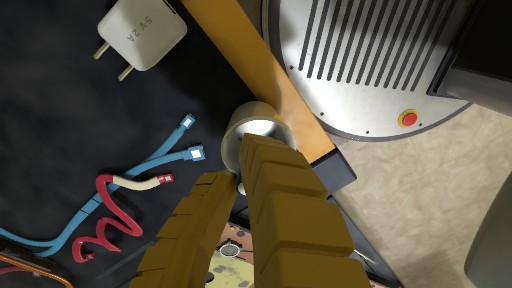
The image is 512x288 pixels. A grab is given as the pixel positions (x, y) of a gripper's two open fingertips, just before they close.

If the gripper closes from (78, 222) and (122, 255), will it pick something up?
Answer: No

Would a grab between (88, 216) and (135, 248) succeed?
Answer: Yes

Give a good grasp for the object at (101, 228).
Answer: [[81, 215], [140, 249]]

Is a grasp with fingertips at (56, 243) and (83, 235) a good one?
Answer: No

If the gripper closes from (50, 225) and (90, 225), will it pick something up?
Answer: No

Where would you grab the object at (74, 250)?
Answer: [[69, 253], [95, 245]]

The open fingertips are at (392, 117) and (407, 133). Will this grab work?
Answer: No

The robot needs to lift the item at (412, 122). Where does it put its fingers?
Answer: [[396, 121], [421, 116]]

